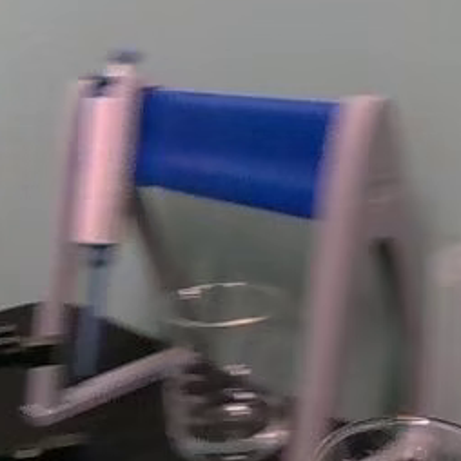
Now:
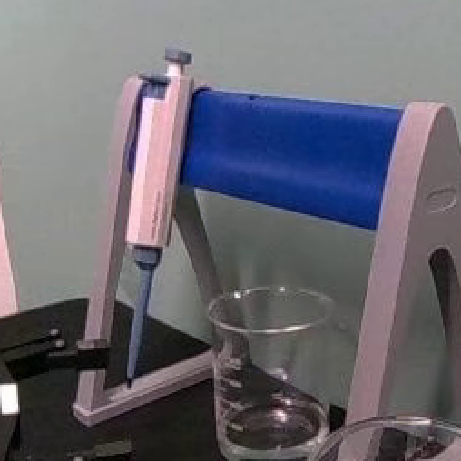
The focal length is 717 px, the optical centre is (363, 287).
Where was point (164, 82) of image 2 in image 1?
[109, 81]
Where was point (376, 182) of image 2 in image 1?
[319, 174]
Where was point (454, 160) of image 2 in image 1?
[394, 151]
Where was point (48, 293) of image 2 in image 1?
[4, 298]
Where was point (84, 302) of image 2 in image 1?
[39, 304]
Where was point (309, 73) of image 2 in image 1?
[256, 70]
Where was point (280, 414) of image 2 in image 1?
[235, 406]
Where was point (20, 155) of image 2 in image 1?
out of view
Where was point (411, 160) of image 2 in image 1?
[350, 152]
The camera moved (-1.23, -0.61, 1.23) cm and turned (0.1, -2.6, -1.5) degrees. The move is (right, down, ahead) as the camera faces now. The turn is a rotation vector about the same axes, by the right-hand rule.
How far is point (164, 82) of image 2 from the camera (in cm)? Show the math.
In image 1: (109, 81)
Lens distortion: small
With the camera's turn undone = (109, 81) rotated by (-0.1, 2.6, 1.5) degrees = (151, 79)
Disparity in x = 151 - 164 = -13 px
Pixels from centre = 151 - 363 = -212 px
Depth = (focal length * move right - pixels from centre * move ahead) / disparity = (717 * (-1.23) - (-212) * 1.23) / (-13) = (-881.91 - (-260.76)) / (-13) = -621.15 / (-13) = 47.8 cm
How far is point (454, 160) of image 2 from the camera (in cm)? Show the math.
In image 1: (394, 151)
Lens distortion: small
With the camera's turn undone = (394, 151) rotated by (-0.1, 2.6, 1.5) degrees = (430, 153)
Disparity in x = 430 - 454 = -24 px
Pixels from centre = 430 - 363 = 67 px
Depth = (focal length * move right - pixels from centre * move ahead) / disparity = (717 * (-1.23) - 67 * 1.23) / (-24) = (-881.91 - 82.41) / (-24) = -964.32 / (-24) = 40.2 cm
